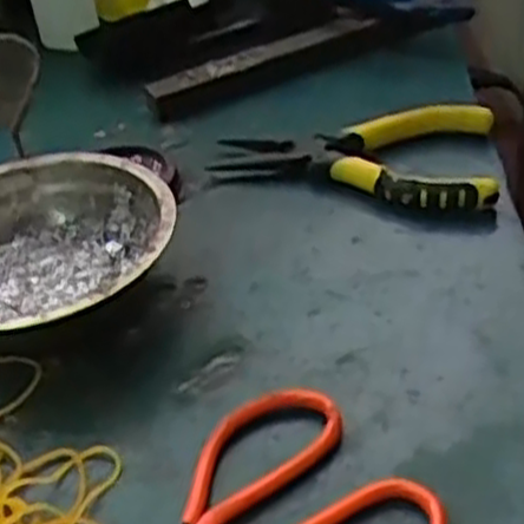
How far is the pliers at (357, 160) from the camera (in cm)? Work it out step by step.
Edge pixels: (226, 179), (494, 179)
True span across the line of sight ≈ 13.7 cm
Span in the image = 494 − 226 = 268 px
Focal length ≈ 910 px
Depth = focal length × true span ÷ span in the image = 910 × 13.7 ÷ 268 = 46.5 cm
